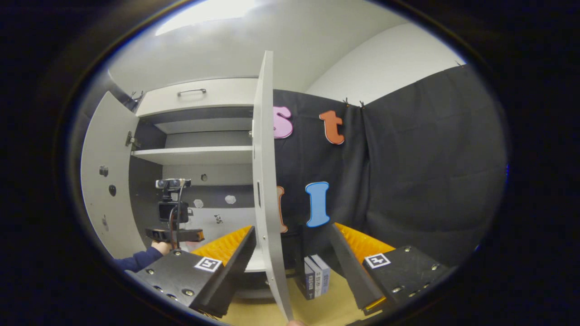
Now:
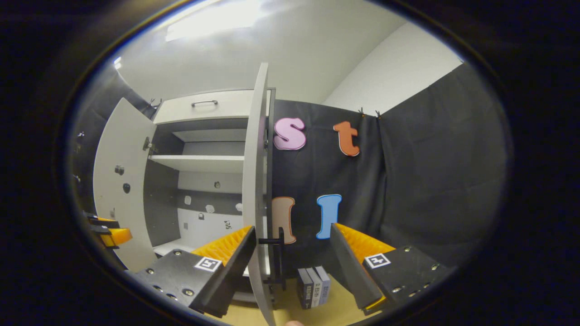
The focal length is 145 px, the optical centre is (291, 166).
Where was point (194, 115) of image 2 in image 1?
[180, 105]
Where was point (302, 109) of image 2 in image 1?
[288, 98]
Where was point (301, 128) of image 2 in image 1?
[287, 117]
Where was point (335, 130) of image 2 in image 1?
[321, 119]
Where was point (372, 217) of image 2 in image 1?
[358, 204]
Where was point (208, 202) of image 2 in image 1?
[196, 197]
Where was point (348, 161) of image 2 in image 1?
[333, 150]
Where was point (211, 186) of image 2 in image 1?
[197, 179]
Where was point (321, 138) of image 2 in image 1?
[307, 127]
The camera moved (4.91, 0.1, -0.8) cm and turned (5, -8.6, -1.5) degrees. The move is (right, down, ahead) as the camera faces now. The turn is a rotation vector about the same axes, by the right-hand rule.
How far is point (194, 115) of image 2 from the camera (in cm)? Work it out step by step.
Same point in image 1: (180, 105)
Lens distortion: too large to triangulate
Depth: about 43.0 cm
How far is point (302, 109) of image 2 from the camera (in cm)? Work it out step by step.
Same point in image 1: (288, 98)
Lens distortion: too large to triangulate
Depth: about 92.6 cm
